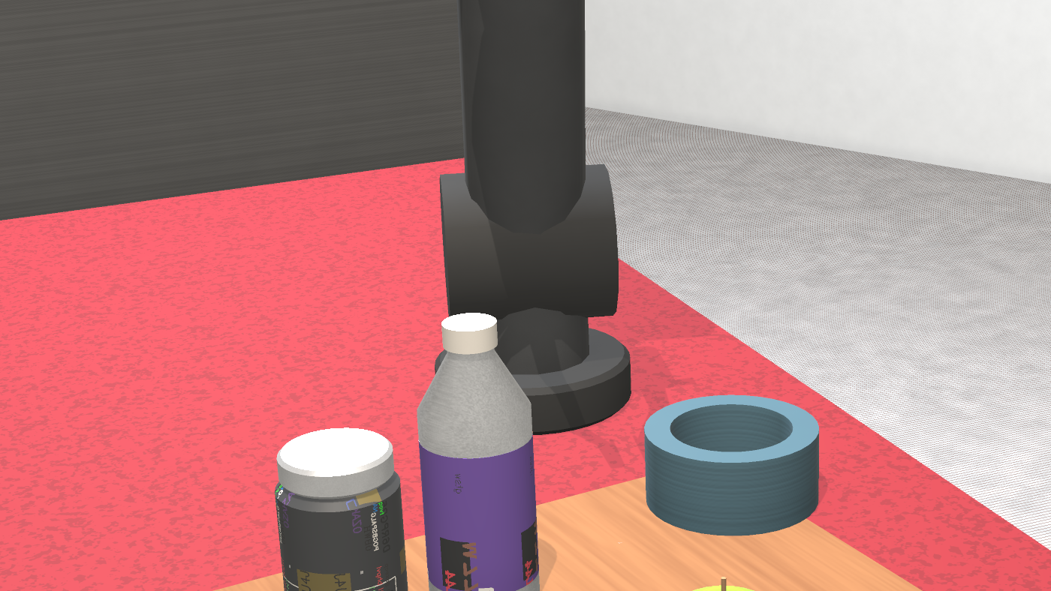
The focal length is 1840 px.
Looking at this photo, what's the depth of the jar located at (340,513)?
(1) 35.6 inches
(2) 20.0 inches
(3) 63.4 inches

1

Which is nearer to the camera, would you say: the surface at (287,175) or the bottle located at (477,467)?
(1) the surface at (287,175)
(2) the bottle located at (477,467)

2

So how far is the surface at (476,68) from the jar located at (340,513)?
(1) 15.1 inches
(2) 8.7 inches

1

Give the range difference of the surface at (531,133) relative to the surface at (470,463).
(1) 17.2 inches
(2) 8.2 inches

2

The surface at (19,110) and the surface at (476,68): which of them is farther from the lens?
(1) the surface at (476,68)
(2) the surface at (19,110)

2

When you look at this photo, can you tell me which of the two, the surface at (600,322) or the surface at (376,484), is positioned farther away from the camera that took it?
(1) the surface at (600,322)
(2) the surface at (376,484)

1

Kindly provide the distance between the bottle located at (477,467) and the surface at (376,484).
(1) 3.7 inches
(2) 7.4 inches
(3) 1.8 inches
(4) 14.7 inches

1

